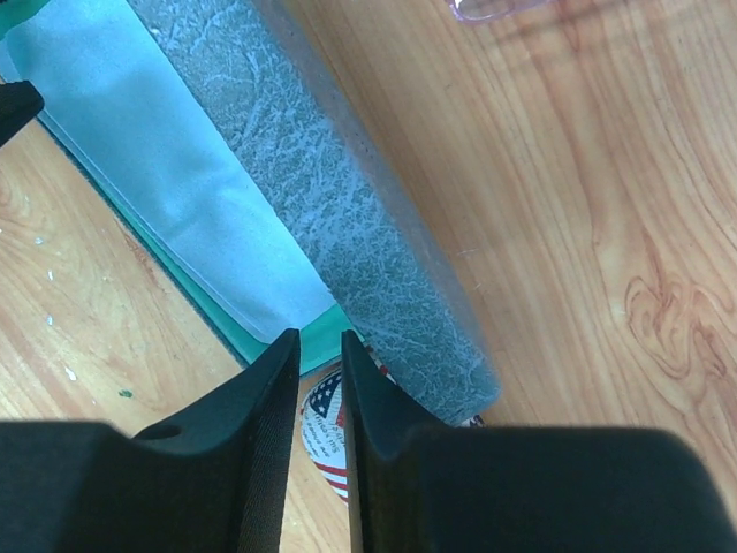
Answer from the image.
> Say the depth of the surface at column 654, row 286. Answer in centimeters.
17.8 cm
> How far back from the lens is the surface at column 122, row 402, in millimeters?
211 mm
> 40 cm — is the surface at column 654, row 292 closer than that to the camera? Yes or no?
yes
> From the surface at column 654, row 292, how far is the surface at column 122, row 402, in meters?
0.217 m
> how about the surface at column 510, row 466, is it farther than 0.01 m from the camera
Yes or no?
yes
